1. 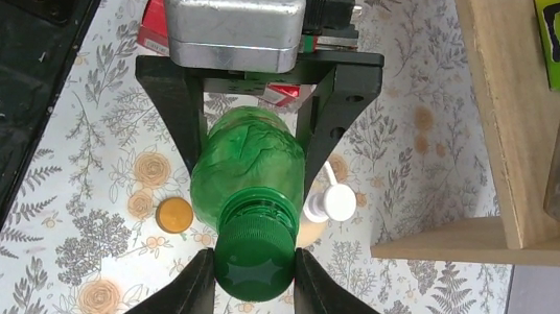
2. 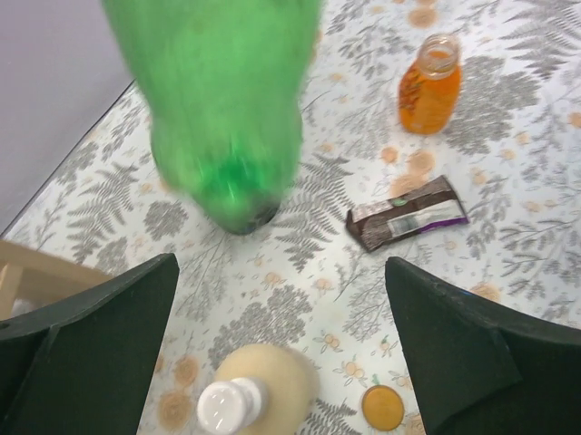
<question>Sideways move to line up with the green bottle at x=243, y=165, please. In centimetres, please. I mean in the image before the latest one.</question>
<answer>Maybe 0.6 cm to the left.</answer>
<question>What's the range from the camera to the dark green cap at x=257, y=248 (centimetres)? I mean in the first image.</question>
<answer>The camera is 13.4 cm from the dark green cap at x=257, y=248.</answer>
